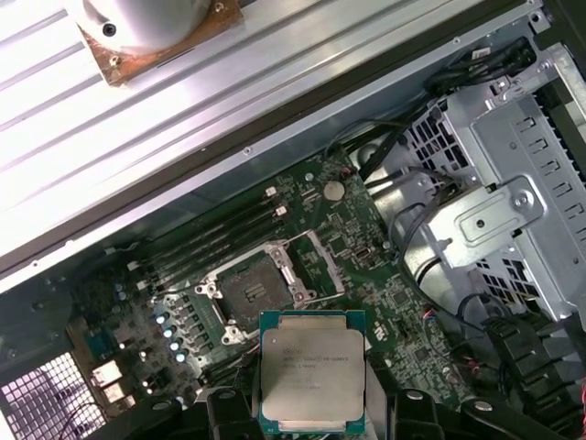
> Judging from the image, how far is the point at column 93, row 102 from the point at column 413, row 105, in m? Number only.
0.325
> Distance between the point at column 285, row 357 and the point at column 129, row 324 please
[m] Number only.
0.257
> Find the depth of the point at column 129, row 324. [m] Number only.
0.352
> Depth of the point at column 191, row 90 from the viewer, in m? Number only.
0.381
